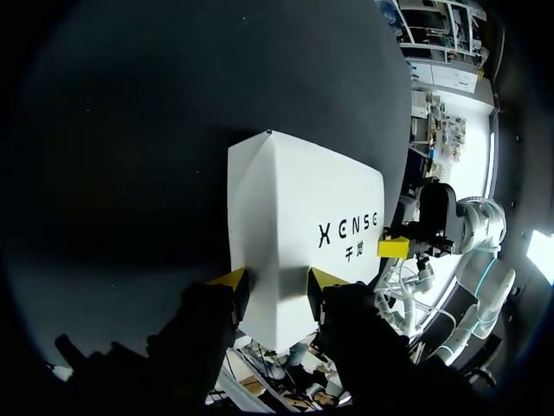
The distance separating the surface at 141,189 and the surface at 144,272 is roughly 0.058 meters.
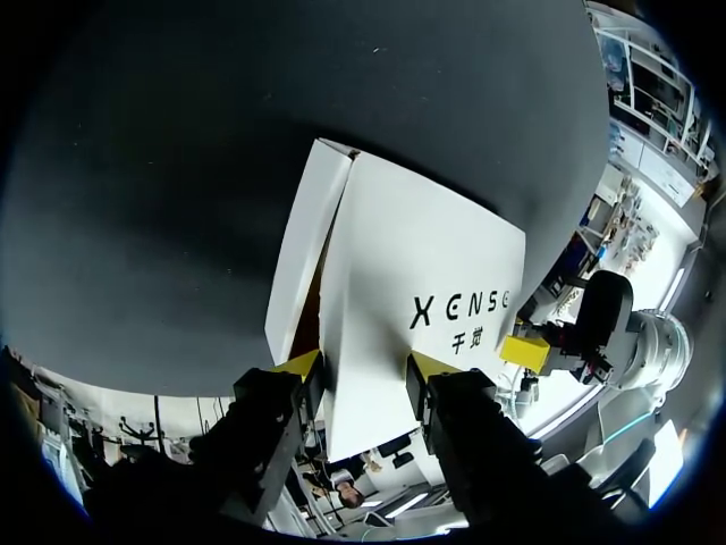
The distance separating the surface at 386,158 and the surface at 408,295 is roughly 0.079 meters.
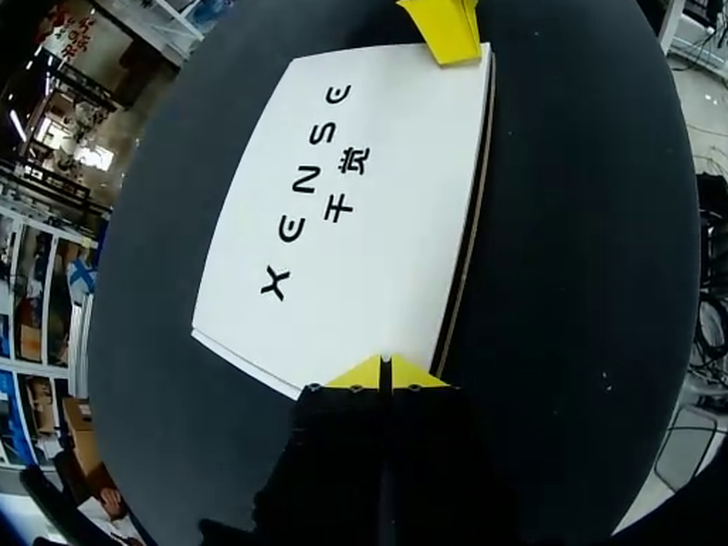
The distance separating the surface at 315,244 and the surface at 399,349 is roughly 0.058 meters.
